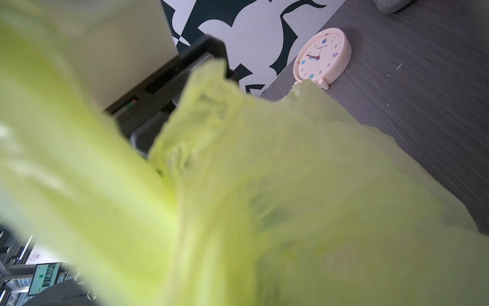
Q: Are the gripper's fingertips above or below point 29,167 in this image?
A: Below.
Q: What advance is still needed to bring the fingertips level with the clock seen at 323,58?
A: About 38.2 cm.
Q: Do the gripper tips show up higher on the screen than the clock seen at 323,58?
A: No.
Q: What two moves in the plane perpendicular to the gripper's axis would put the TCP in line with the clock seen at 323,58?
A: Right 19.9 cm, then up 9.7 cm.
